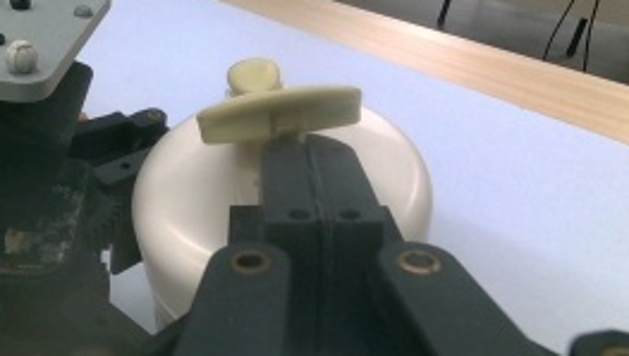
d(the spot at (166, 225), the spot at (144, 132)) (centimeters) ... 8
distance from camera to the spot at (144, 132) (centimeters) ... 19
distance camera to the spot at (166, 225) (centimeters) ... 12
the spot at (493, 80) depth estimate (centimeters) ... 41
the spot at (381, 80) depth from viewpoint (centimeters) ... 37
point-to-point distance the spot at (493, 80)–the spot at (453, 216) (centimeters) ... 18
